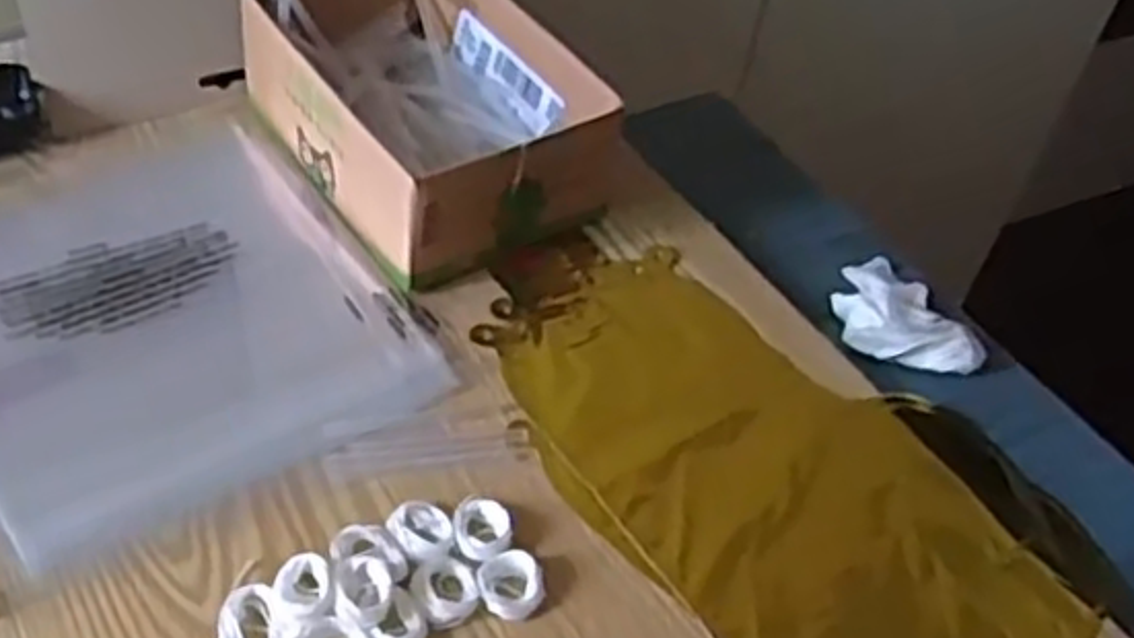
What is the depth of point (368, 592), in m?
0.46
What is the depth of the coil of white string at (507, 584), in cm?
48.2
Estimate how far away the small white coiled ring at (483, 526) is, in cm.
49.9
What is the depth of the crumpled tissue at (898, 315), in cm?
61.4
